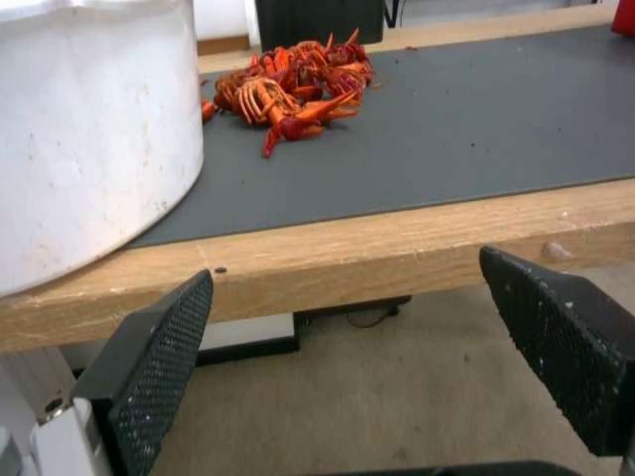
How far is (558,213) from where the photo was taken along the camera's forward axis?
165 mm

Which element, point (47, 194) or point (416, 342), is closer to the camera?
point (47, 194)

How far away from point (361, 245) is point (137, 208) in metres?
0.120

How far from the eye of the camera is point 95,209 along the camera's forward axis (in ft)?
0.509

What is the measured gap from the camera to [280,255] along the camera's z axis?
0.534ft

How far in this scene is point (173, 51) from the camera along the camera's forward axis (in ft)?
0.561

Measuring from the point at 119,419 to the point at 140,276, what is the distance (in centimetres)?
10.4

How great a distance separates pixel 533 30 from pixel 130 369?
2.225 ft

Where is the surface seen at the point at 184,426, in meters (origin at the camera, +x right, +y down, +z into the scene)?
(-0.396, 0.420, 0.962)

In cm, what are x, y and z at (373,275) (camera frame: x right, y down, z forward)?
(2.9, 1.3, 16.0)

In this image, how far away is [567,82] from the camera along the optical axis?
0.311m

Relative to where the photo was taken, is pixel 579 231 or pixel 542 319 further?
pixel 579 231

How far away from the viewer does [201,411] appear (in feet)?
3.254

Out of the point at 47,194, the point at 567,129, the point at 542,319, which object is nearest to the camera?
the point at 542,319

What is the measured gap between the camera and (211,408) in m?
0.996

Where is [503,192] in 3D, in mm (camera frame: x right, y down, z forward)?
(107, -20, 183)

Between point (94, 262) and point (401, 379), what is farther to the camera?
point (401, 379)

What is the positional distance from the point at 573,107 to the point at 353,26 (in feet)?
1.343

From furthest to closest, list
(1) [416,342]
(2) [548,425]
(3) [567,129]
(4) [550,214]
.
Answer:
1. (1) [416,342]
2. (2) [548,425]
3. (3) [567,129]
4. (4) [550,214]

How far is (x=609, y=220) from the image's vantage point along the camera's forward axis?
0.157 metres

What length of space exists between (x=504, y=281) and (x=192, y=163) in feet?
0.602

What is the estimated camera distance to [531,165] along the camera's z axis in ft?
0.662

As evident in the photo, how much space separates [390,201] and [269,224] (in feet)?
0.231
